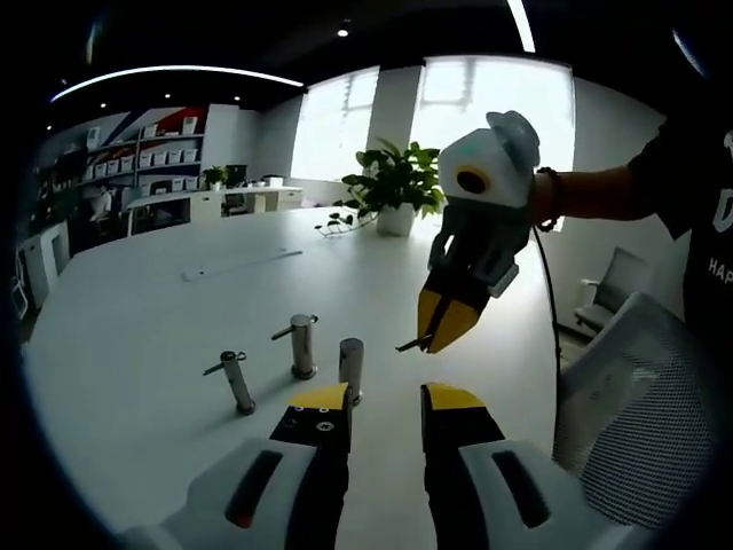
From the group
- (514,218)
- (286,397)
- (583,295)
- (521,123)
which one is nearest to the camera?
(521,123)

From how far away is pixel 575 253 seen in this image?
5.790ft

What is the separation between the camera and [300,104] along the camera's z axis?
11.668ft

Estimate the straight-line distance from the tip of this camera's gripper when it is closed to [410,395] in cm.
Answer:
12.0

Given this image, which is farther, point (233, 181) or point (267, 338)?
point (233, 181)

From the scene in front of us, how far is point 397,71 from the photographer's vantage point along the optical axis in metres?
2.292

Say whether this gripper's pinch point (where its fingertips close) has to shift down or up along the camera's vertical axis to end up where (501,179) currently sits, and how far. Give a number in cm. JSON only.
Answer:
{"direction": "up", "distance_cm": 12.7}

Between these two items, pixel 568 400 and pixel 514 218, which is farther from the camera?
pixel 568 400

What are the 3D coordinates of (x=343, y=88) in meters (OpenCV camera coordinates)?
(-0.616, -3.077, 3.010)

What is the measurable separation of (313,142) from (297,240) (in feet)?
12.564

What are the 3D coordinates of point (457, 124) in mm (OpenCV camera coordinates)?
(831, -1679, 2158)

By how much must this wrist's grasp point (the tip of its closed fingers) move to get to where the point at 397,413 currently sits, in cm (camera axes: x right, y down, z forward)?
(1.2, 6.3, 8.1)

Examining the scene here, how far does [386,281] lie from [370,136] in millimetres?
2963

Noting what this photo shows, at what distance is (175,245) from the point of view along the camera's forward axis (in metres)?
0.495

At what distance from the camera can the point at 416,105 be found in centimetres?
231.7

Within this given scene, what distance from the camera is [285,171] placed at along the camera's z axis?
4.109 m

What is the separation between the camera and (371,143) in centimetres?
279.4

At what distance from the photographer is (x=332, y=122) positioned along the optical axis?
10.740 ft

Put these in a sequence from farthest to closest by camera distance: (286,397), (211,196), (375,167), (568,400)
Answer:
(211,196), (375,167), (568,400), (286,397)

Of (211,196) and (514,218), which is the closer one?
(514,218)

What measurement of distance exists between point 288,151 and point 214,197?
2315 millimetres

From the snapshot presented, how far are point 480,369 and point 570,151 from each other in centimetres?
254.9

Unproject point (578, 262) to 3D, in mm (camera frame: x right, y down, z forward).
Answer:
(1897, -152, 1755)

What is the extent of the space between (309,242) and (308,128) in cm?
409.1

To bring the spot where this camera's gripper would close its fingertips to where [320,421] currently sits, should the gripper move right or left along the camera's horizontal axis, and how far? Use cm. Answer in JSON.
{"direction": "left", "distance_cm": 2.5}

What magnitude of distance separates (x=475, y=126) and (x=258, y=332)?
8.851 ft

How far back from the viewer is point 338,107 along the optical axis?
10.333ft
